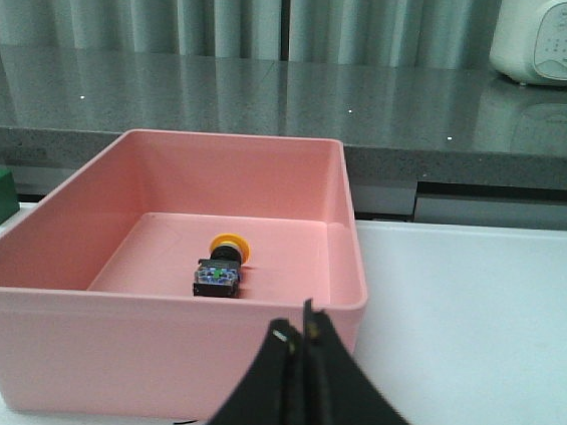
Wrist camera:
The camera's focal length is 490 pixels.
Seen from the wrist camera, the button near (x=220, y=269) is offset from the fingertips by 6.8 centimetres to the left.
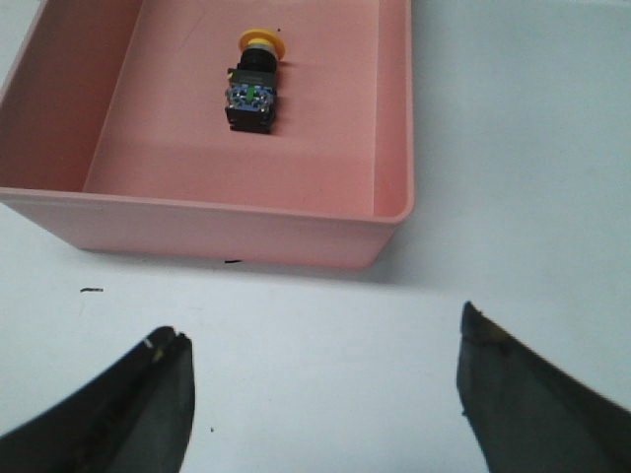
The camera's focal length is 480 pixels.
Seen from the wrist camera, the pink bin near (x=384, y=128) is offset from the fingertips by 4.8 centimetres to the right.
